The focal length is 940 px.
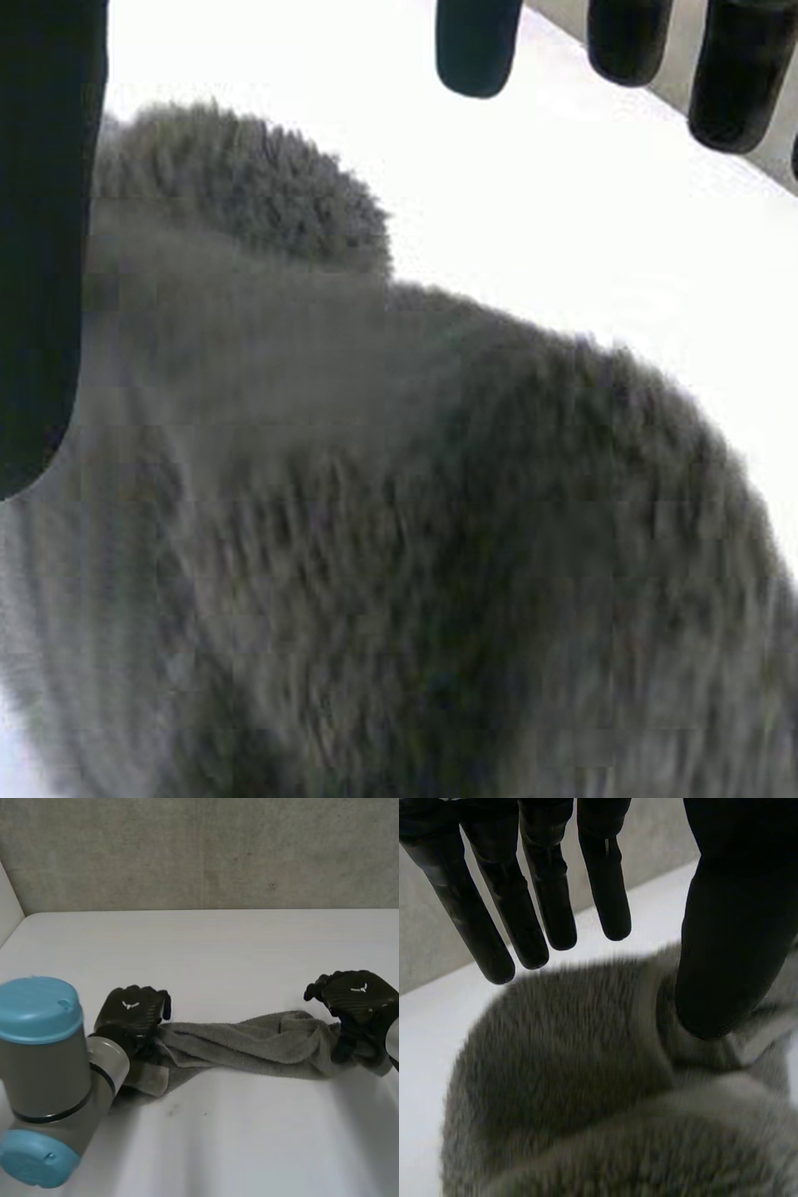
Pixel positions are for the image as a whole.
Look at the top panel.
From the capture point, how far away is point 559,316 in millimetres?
372

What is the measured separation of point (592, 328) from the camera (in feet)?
1.236

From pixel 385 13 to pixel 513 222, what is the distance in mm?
230

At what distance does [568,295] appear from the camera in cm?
38.8

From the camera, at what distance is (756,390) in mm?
392

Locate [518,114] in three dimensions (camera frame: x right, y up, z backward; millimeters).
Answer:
(68, 161, -525)

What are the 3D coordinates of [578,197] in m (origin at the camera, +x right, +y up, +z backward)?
(0.091, 0.101, -0.467)

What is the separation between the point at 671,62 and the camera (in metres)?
0.671

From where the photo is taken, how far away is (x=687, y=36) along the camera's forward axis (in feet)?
2.156

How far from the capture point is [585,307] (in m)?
0.385

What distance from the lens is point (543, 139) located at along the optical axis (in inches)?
20.03

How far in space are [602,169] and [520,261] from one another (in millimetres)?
151
